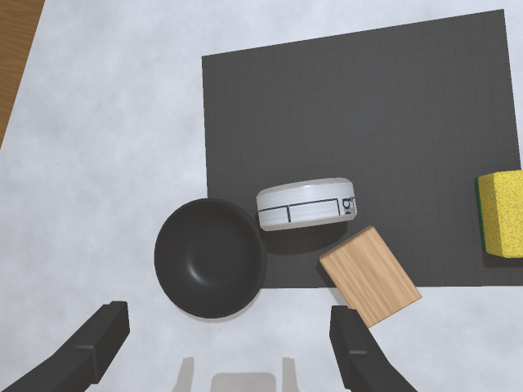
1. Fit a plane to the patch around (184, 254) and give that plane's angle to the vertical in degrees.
54 deg.
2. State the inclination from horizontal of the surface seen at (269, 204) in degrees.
40 deg.
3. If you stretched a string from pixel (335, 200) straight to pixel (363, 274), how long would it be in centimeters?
8 cm.
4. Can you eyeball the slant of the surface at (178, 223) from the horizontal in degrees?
56 deg.
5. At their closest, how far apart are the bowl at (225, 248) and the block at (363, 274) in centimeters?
5 cm.
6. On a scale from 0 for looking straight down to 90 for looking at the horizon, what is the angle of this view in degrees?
12 deg.
